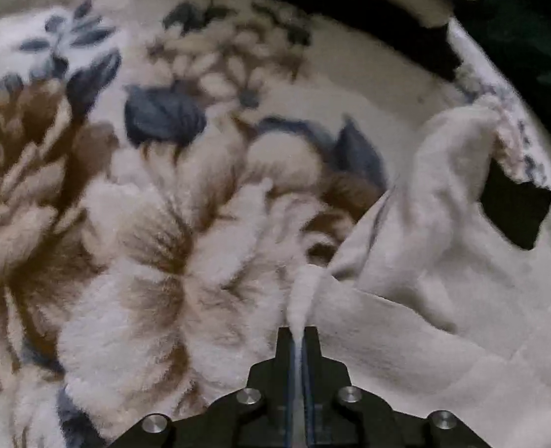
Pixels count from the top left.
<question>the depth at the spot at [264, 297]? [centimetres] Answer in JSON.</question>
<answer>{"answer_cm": 12.3}</answer>
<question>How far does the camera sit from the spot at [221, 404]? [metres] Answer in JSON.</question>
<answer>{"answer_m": 0.067}</answer>
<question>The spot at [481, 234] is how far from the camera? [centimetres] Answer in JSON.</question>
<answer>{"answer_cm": 17.1}</answer>
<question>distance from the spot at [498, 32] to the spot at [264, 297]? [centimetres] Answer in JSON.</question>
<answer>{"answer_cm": 53.0}</answer>
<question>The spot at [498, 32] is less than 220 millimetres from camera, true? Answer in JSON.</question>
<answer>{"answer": false}</answer>
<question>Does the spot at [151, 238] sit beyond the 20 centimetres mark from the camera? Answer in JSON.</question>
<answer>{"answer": false}</answer>
